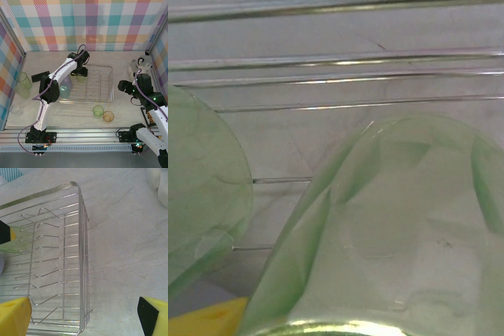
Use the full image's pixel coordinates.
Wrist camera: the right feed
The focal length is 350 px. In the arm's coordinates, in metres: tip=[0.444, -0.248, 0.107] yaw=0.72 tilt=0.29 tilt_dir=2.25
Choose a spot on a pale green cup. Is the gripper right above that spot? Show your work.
Pale green cup: at (402, 236)
Where the gripper would land: (387, 229)
Offset right in the image ≈ 0.002 m
Offset up in the image ≈ 0.027 m (measured parallel to the ground, though from here the point appears below the landing spot)
Image right, in the arm's axes = (cos(yaw), sin(yaw)) = (cos(0.72), sin(0.72)) = (0.752, 0.659)
Image up, in the arm's axes = (-sin(yaw), cos(yaw)) = (-0.659, 0.752)
Move = offset right × image right + offset up × image up = 0.002 × (0.752, 0.659) + 0.027 × (-0.659, 0.752) = (-0.016, 0.022) m
New position = tip + move = (0.444, -0.248) + (-0.016, 0.022) = (0.428, -0.226) m
Length of the move = √((-0.016)² + 0.022²) = 0.027 m
Lined up (within 0.02 m)? 0.027 ≥ 0.02, so no
